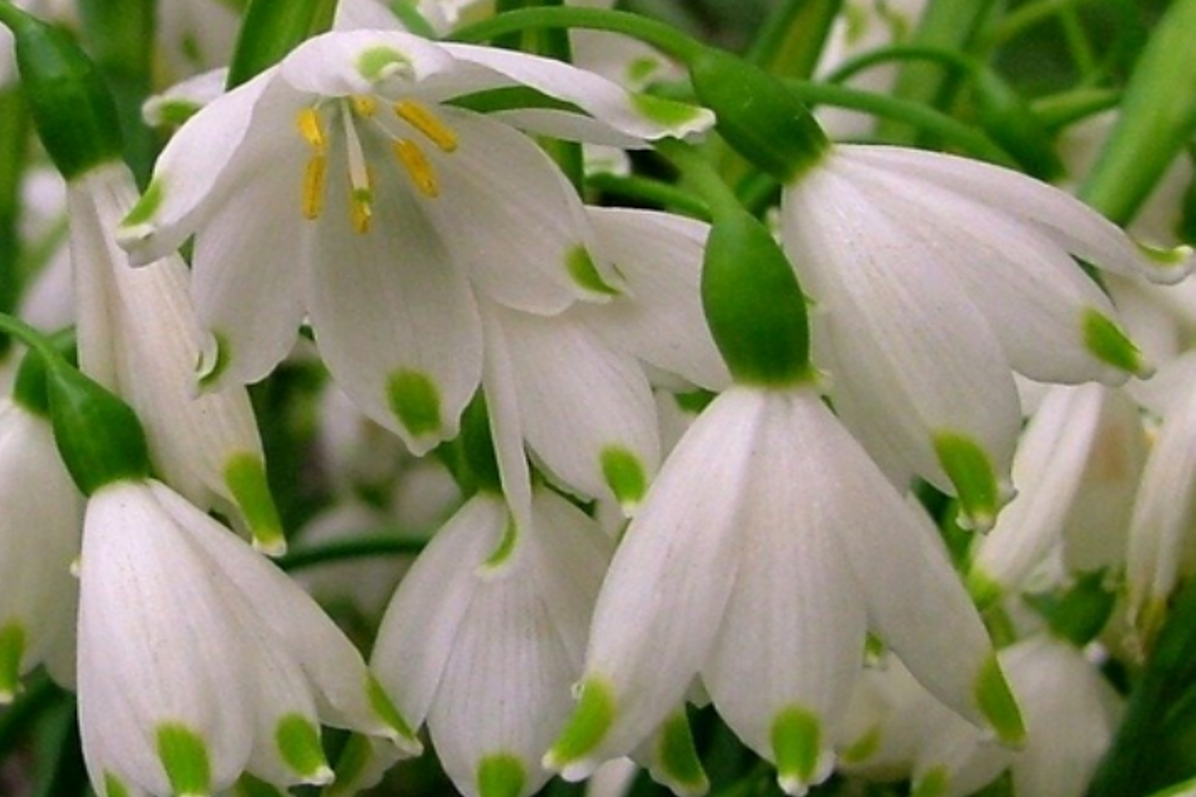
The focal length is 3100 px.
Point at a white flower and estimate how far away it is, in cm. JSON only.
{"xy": [382, 215], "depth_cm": 13.7}
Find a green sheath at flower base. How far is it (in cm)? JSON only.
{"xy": [754, 304], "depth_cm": 12.4}
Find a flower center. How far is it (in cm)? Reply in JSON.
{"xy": [374, 135], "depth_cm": 14.0}
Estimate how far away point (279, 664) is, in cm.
12.9
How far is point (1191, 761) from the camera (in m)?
0.147
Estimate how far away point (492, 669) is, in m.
0.133
